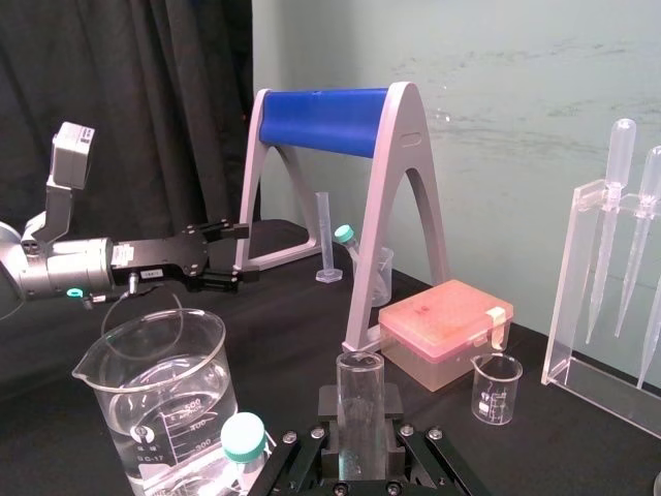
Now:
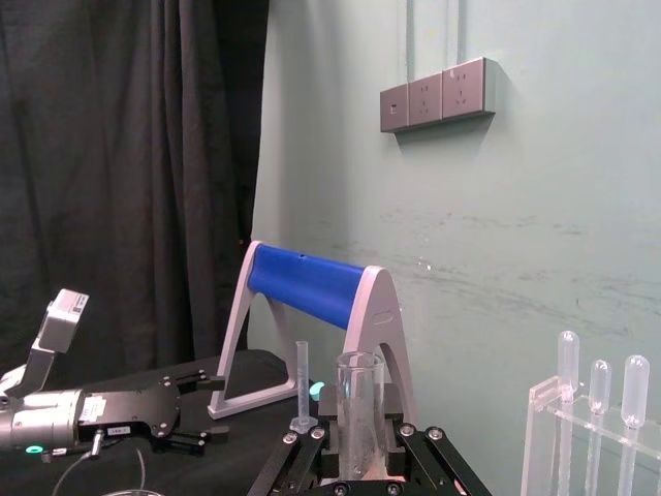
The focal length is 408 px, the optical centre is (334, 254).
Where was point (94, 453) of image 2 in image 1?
[132, 292]
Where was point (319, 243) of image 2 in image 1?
hidden
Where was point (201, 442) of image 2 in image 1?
[234, 279]
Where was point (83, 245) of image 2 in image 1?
hidden
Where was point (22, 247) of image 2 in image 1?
[15, 134]
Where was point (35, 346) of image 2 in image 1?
[50, 183]
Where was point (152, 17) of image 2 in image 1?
out of view
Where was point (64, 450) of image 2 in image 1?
[103, 297]
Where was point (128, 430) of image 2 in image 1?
[160, 273]
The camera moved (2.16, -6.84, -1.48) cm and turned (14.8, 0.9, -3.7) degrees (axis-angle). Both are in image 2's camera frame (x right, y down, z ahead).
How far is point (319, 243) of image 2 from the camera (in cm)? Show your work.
In image 1: hidden, so can't triangulate
Depth ≈ 120.5 cm
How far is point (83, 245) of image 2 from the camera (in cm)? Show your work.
In image 1: hidden, so can't triangulate
Depth ≈ 111.6 cm
